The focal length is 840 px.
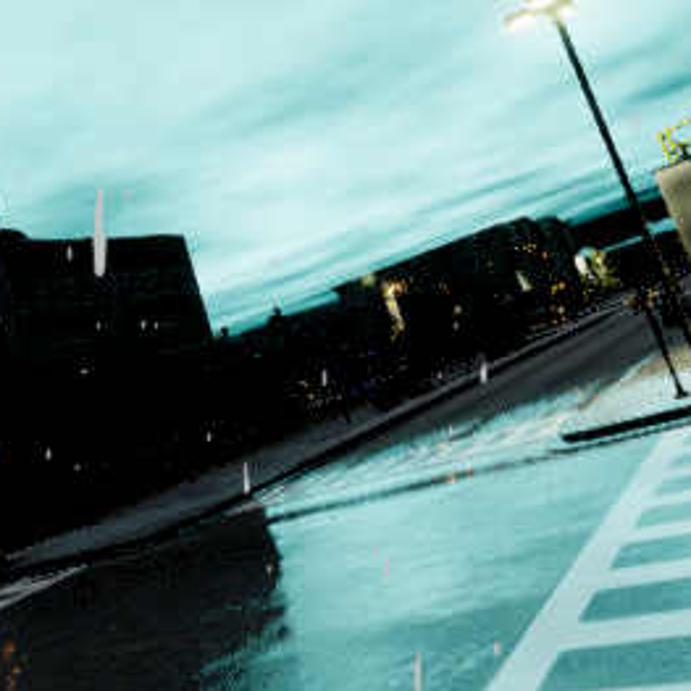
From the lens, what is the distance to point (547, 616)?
937cm

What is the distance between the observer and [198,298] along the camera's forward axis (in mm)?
58741

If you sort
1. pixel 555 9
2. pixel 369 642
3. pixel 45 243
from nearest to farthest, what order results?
pixel 369 642
pixel 555 9
pixel 45 243

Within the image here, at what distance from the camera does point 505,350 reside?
6432 cm

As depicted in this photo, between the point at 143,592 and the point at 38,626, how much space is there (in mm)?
2246

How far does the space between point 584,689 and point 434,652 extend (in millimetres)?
2172

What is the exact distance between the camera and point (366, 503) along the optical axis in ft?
65.0

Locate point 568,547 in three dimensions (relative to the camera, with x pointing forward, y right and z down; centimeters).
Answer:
(1146, 278, 242)

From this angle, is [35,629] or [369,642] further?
[35,629]

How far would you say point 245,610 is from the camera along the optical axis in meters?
13.7

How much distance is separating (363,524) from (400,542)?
2.69 m

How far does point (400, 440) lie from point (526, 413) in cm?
560

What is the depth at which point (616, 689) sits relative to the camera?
734 cm

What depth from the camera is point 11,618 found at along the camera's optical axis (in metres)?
20.0

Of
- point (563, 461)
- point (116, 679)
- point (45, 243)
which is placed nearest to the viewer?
point (116, 679)

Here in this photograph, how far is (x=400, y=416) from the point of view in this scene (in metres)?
37.3

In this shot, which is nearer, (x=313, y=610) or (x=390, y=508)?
(x=313, y=610)

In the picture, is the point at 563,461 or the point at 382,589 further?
the point at 563,461

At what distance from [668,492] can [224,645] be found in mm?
6436

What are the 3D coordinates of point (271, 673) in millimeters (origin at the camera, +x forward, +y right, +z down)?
(10420, -883, 3607)

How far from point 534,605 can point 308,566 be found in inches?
246

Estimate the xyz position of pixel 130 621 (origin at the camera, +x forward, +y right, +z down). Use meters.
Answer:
(15.68, -3.82, 4.64)

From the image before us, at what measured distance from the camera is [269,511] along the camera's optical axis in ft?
77.5
